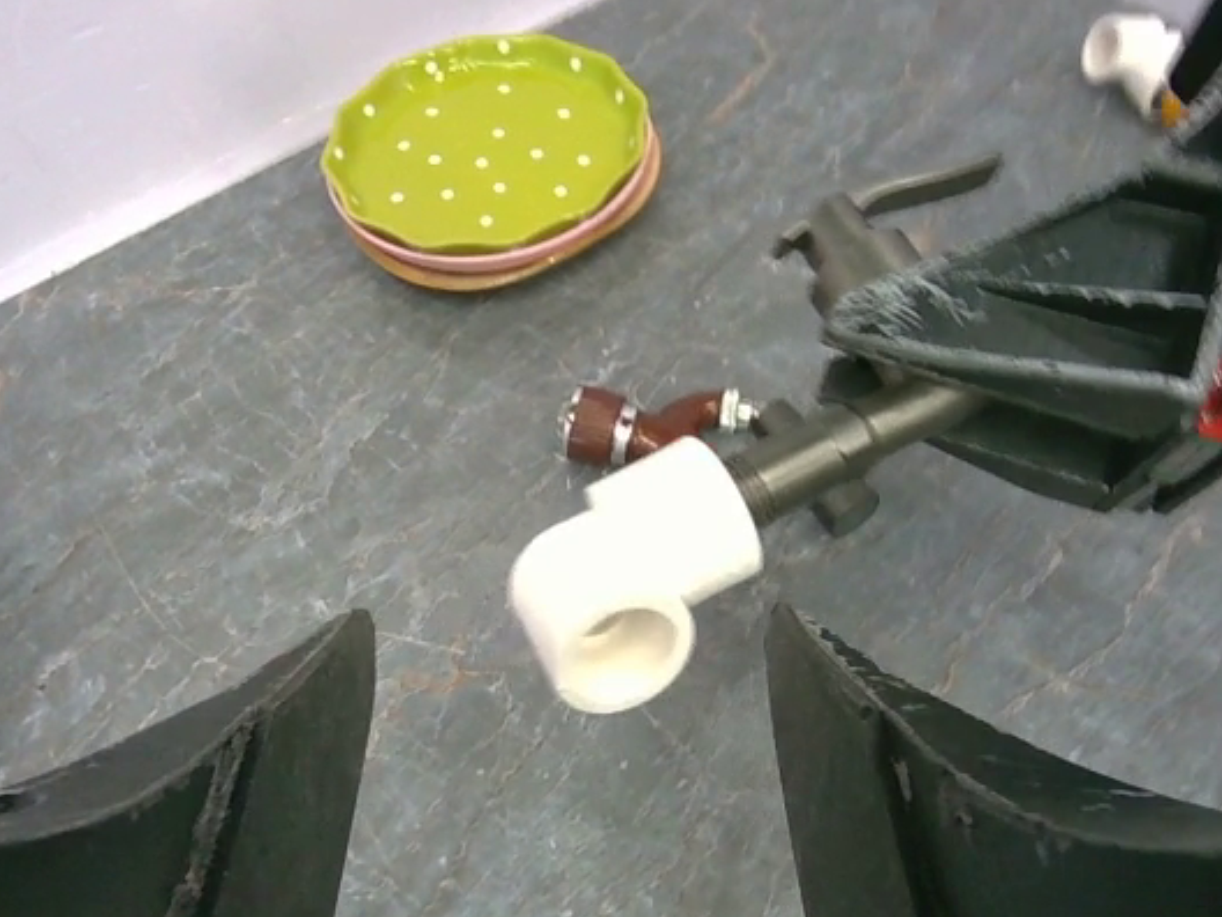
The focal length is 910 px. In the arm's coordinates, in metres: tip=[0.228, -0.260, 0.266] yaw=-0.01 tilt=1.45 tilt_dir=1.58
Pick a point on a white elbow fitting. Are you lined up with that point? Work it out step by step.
White elbow fitting: pixel (607, 584)
Going straight down, the gripper lands at: (650, 906)
Error right in the picture ≈ 0.003 m
Error up in the picture ≈ 0.027 m
Picture right, in the arm's axes = (cos(yaw), sin(yaw)) = (cos(-0.01), sin(-0.01)) = (1.000, -0.010)
Picture up, in the arm's axes = (-sin(yaw), cos(yaw)) = (0.010, 1.000)
Move = error right × picture right + error up × picture up = 0.003 × (1.000, -0.010) + 0.027 × (0.010, 1.000) = (0.003, 0.027) m
Target = tip + move = (0.228, -0.260) + (0.003, 0.027) = (0.231, -0.233) m
Distance to move = √(0.003² + 0.027²) = 0.027 m
Lined up (within 0.02 m)? 0.027 ≥ 0.02, so no
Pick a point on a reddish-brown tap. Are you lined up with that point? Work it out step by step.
Reddish-brown tap: pixel (602, 429)
Going straight down, the gripper lands at: (650, 906)
Error right in the picture ≈ -0.012 m
Error up in the picture ≈ 0.210 m
Picture right, in the arm's axes = (cos(yaw), sin(yaw)) = (cos(-0.01), sin(-0.01)) = (1.000, -0.010)
Picture up, in the arm's axes = (-sin(yaw), cos(yaw)) = (0.010, 1.000)
Move = error right × picture right + error up × picture up = -0.012 × (1.000, -0.010) + 0.210 × (0.010, 1.000) = (-0.010, 0.210) m
Target = tip + move = (0.228, -0.260) + (-0.010, 0.210) = (0.218, -0.050) m
Distance to move = √((-0.010)² + 0.210²) = 0.210 m
Lined up (within 0.02 m)? 0.210 ≥ 0.02, so no
